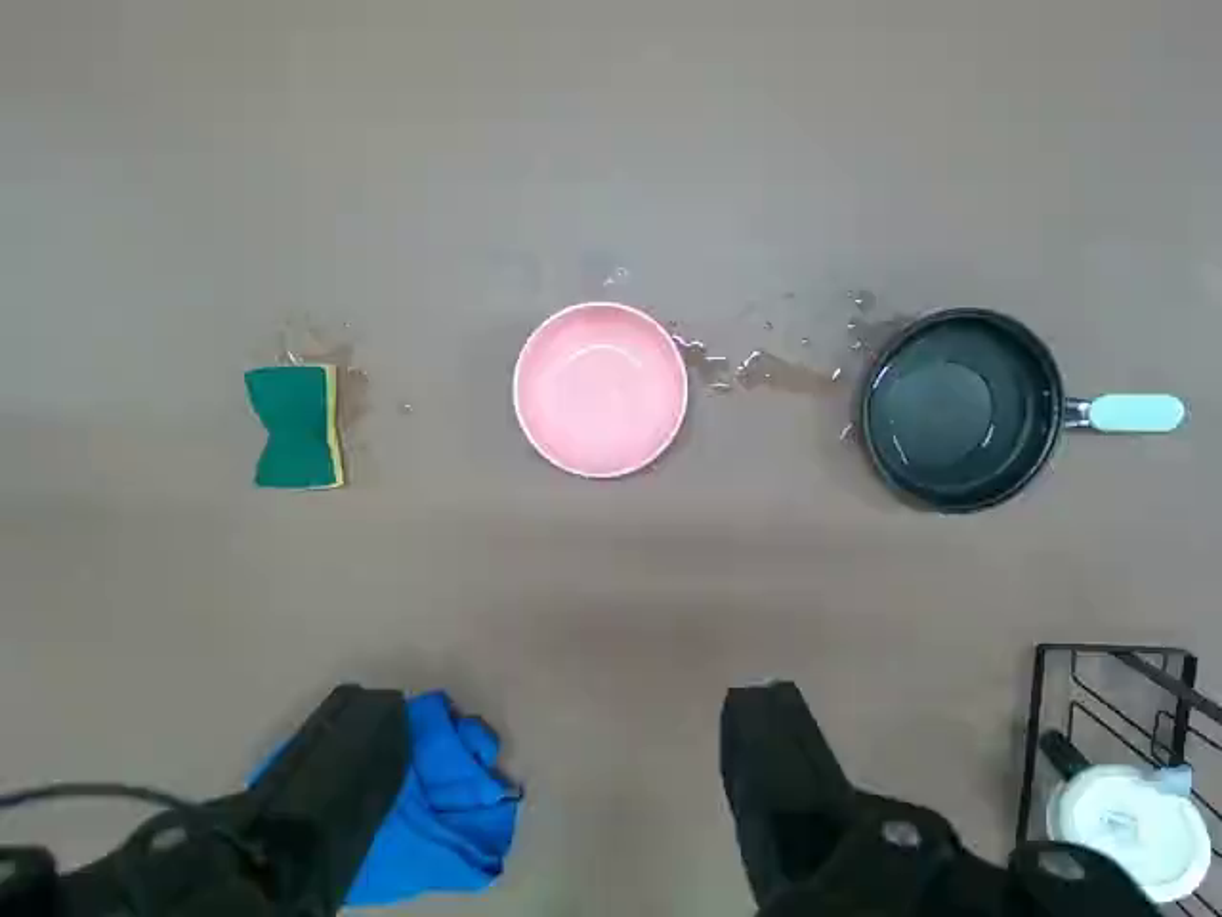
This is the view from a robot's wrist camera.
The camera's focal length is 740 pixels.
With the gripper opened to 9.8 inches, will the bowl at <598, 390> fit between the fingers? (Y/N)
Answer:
Y
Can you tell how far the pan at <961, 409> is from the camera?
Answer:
Looks like 61.6 centimeters.
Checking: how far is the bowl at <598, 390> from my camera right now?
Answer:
Estimated at 61.0 centimeters.
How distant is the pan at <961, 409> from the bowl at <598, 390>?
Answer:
About 30.4 centimeters.
